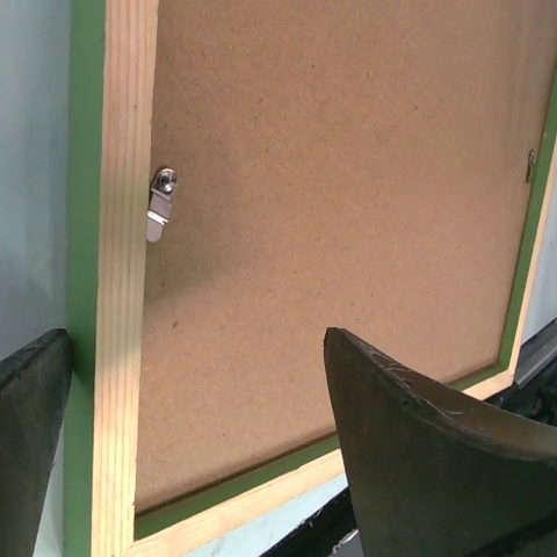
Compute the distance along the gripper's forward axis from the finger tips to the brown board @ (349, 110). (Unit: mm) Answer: Along where the gripper points, the separation between its tips and the brown board @ (349, 110) is 96 millimetres.
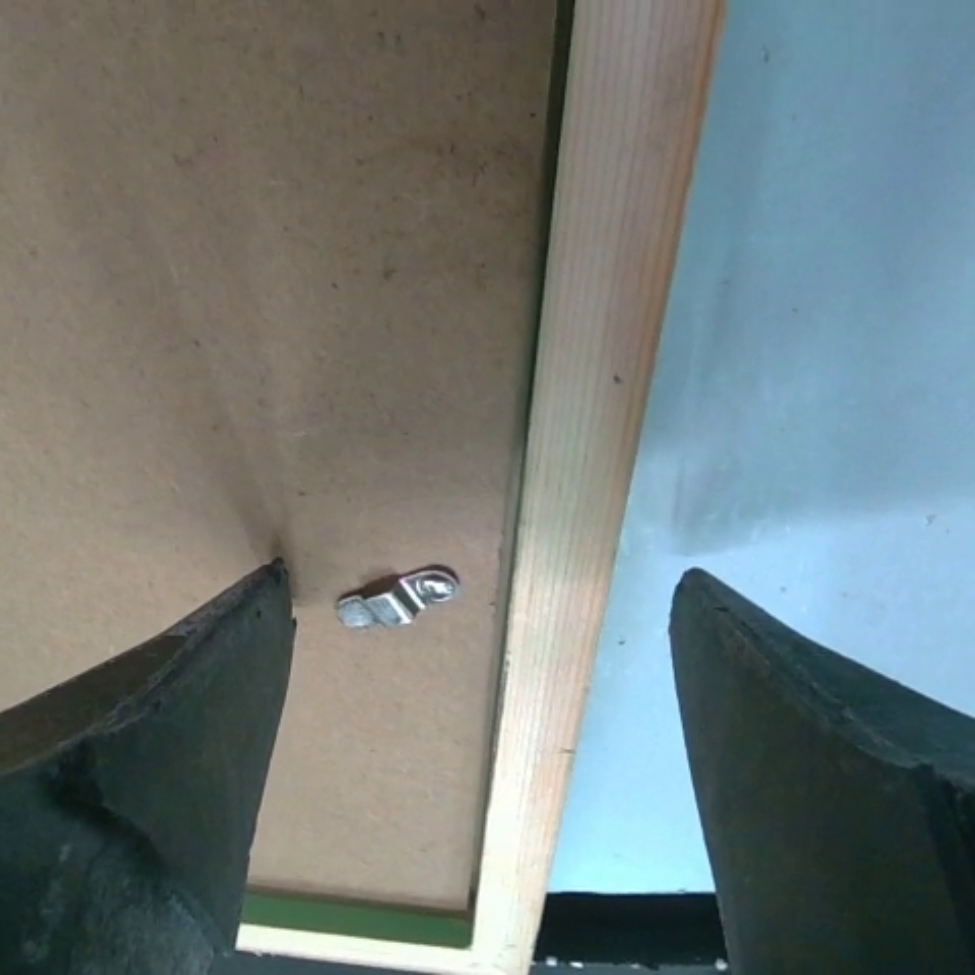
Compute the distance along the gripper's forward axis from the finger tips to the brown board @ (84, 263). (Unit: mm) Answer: Along where the gripper points, the separation between its tips and the brown board @ (84, 263) is 21 millimetres.
